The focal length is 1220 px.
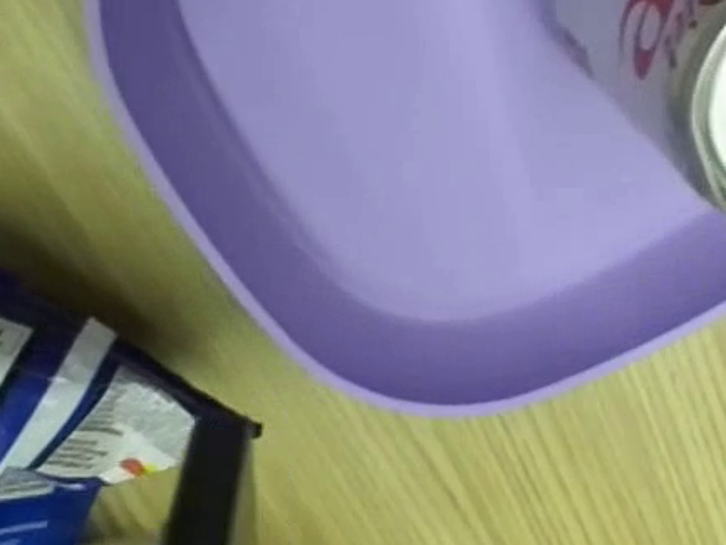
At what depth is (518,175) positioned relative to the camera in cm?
34.2

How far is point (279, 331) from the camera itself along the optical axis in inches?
12.77

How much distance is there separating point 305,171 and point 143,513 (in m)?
0.127

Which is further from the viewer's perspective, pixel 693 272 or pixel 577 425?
pixel 577 425

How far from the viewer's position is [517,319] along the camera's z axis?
0.357 meters

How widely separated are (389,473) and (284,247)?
3.50 inches

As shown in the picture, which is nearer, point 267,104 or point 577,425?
point 267,104

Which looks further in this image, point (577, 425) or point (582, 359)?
point (577, 425)

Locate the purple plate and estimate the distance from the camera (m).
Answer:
(376,19), 0.319 m

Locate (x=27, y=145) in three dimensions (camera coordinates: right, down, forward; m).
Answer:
(-0.090, -0.034, 0.329)

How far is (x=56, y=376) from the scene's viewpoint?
0.968 ft

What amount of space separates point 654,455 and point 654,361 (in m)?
0.035

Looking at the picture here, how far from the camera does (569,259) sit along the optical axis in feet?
1.160

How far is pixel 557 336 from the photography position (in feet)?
1.156

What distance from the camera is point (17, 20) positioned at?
0.315 metres

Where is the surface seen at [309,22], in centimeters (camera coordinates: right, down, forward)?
(-1.4, -6.4, 31.8)

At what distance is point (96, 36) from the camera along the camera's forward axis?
28.7 cm

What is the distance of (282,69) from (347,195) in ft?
0.131
